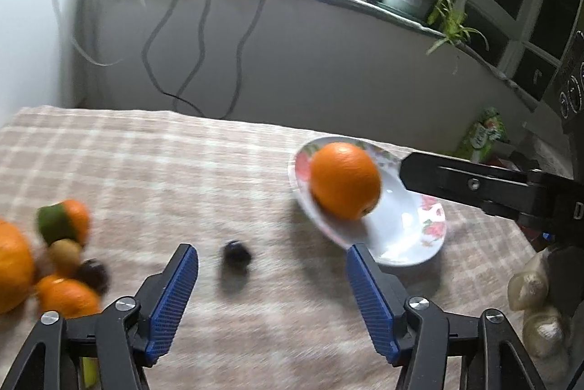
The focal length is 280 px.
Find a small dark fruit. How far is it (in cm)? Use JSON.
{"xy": [237, 255], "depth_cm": 19.8}
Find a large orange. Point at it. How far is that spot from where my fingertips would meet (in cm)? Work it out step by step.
Where the fingertips would meet: at (271, 248), depth ≈ 13.1 cm
Large orange: at (345, 178), depth ≈ 22.8 cm
Ahead = object depth - fingertip depth = 22.8 - 13.1 = 9.7 cm
Right of the fingertips ≈ 6.1 cm
Down from the fingertips ≈ -3.3 cm
Straight-line distance = sqrt(ahead^2 + right^2 + down^2) = sqrt(9.7^2 + 6.1^2 + (-3.3)^2) = 11.9 cm
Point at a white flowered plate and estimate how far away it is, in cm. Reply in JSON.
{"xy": [400, 241], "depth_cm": 25.0}
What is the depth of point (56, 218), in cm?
15.7
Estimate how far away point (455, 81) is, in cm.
66.9
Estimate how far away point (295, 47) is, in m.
0.57
